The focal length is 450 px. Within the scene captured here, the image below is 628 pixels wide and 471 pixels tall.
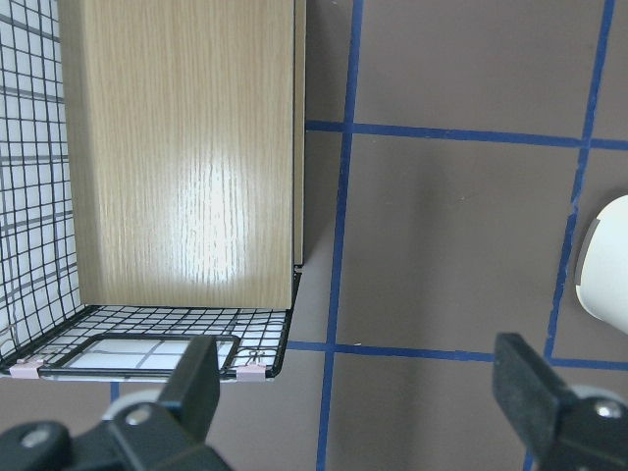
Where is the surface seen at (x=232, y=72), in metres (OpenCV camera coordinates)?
(-0.078, -0.148, 0.412)

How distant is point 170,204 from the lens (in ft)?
1.33

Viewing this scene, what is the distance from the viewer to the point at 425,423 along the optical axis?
0.50m

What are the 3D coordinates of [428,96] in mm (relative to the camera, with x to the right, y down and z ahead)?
(112, -140, 460)

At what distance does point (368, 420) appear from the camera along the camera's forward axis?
1.644 feet

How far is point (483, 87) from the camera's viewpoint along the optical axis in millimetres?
459

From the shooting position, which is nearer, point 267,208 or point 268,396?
point 267,208

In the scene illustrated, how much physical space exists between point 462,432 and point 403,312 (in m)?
0.15

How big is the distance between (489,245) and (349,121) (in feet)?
0.64

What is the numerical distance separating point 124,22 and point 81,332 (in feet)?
0.88

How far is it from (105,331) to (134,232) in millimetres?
90

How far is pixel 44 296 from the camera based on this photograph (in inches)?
16.10

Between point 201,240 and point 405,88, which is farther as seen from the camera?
point 405,88

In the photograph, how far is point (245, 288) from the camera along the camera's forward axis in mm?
441

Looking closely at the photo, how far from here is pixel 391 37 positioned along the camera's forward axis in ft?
1.49

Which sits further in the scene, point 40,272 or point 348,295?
point 348,295

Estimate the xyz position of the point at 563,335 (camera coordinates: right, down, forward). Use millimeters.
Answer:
(264, 108, 487)

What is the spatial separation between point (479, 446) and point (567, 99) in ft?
1.25

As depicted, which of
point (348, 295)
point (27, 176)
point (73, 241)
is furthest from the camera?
point (348, 295)

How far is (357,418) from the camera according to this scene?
50.1 cm

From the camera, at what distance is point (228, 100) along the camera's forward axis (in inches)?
16.27

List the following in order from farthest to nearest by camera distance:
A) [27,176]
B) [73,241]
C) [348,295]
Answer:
[348,295] → [73,241] → [27,176]

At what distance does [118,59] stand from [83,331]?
9.30 inches
